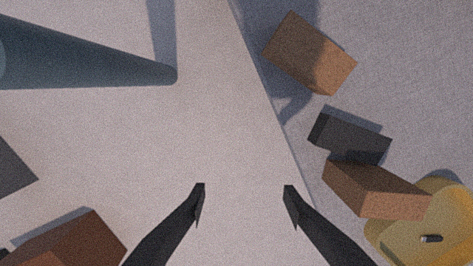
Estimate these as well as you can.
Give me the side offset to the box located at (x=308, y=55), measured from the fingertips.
right 66 mm

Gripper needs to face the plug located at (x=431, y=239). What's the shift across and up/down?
right 308 mm; down 149 mm

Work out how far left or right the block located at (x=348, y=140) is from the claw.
right 132 mm

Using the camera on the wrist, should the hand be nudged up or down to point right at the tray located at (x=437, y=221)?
down

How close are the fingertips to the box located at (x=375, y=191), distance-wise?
134 mm

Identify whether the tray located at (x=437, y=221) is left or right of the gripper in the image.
right

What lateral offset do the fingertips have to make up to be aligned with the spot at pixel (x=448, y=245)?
right 350 mm

